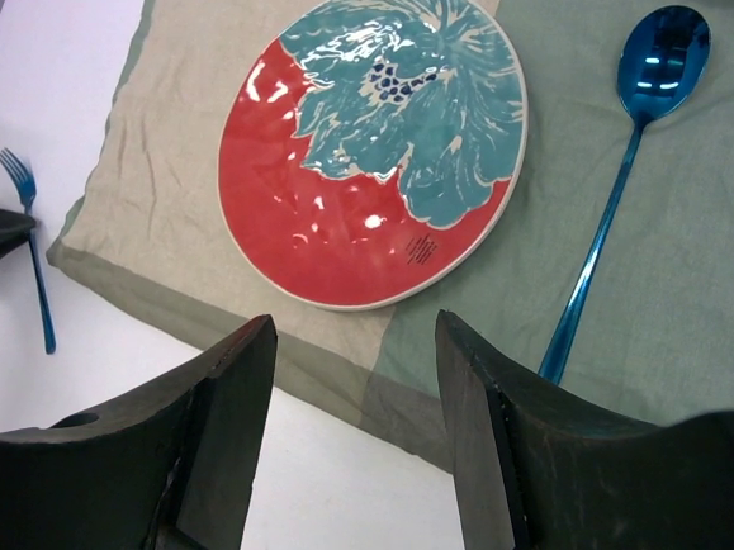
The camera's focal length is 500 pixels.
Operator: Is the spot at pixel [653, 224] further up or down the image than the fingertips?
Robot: Up
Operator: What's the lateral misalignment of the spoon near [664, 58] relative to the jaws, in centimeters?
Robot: Right by 15.0 centimetres
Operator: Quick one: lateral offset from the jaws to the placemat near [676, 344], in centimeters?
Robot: Right by 15.0 centimetres
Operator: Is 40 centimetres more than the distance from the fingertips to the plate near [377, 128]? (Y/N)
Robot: Y
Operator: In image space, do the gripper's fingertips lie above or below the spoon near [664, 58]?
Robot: Below
